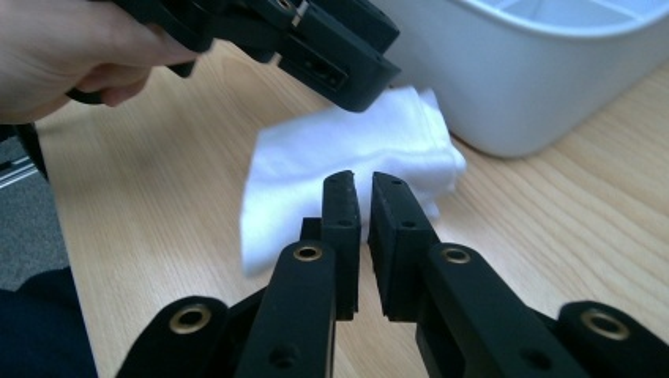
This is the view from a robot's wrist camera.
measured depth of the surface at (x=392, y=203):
3.4 inches
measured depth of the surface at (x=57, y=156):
8.7 inches
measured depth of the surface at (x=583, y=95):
6.1 inches
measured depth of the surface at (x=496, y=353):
1.9 inches
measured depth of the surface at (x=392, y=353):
5.6 inches
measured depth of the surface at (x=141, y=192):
7.8 inches
